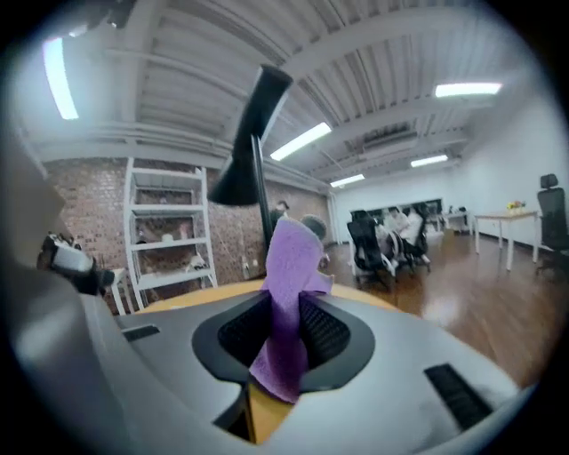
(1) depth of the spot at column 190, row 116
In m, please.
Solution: The scene depth at the spot at column 190, row 116 is 1.54 meters.
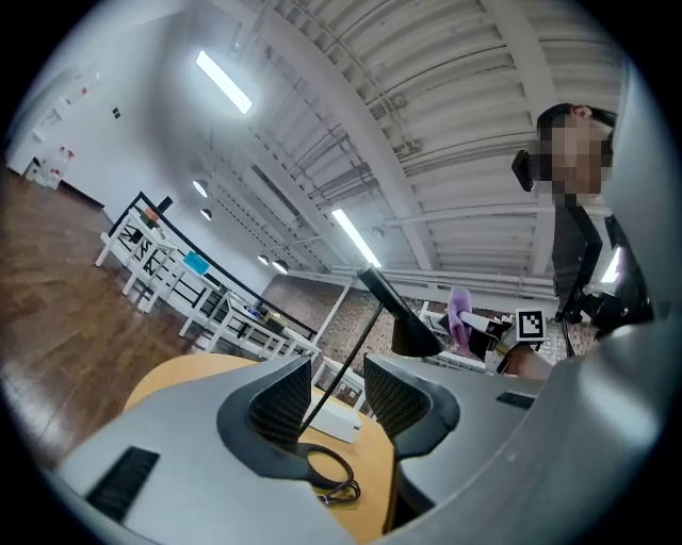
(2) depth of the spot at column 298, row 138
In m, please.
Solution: The scene depth at the spot at column 298, row 138 is 1.92 meters.
